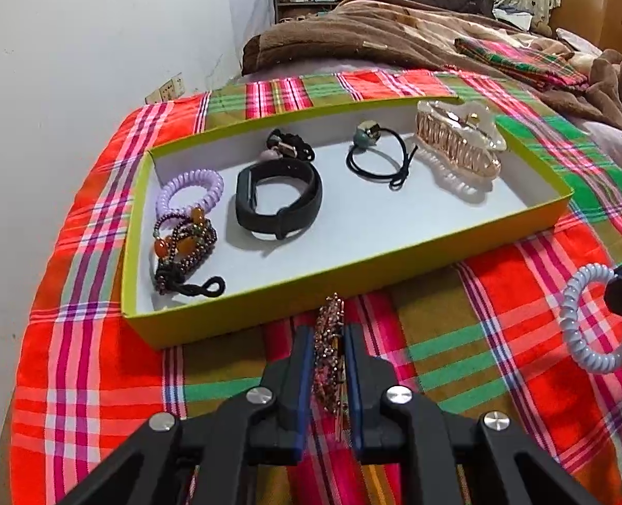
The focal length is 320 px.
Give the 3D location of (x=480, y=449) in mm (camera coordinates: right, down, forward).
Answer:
(41, 48, 59)

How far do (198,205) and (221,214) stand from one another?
0.02 meters

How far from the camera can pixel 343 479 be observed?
4.16 inches

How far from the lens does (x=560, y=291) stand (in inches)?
5.98

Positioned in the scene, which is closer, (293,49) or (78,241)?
(78,241)

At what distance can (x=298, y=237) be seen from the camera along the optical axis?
185 millimetres

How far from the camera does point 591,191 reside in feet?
0.68

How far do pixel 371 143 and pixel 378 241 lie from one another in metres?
0.10

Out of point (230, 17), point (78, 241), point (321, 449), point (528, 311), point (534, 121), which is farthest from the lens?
point (230, 17)

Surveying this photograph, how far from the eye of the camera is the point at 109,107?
2.477 feet

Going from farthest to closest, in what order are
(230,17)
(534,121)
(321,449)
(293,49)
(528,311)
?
(230,17) → (293,49) → (534,121) → (528,311) → (321,449)

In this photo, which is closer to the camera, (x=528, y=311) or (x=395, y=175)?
(x=528, y=311)

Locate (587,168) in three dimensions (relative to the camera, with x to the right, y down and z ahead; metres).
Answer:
(0.290, -0.089, 0.233)

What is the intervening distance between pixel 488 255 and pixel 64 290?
0.27 m

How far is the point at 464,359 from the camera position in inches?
5.33

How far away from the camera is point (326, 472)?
10.8 centimetres

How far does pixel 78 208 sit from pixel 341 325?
24.5 cm

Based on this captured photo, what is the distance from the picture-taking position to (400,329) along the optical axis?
14.8cm

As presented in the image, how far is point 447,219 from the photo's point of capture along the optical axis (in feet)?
0.62

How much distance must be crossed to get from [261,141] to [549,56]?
104.1 centimetres

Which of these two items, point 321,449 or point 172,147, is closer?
point 321,449

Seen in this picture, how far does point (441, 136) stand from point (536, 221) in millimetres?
98

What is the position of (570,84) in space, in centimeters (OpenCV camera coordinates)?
(68.7, -45.3, 54.8)
